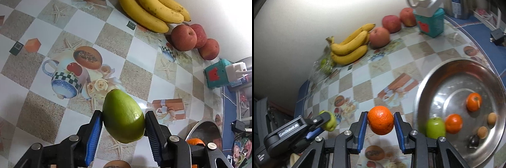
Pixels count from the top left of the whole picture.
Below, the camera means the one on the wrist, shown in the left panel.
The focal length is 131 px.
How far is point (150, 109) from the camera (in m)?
0.240
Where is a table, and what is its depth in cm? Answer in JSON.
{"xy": [13, 87], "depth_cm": 15.1}
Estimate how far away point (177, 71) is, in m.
0.303
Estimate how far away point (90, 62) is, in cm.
21.8
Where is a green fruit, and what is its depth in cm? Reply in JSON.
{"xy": [123, 116], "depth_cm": 10.5}
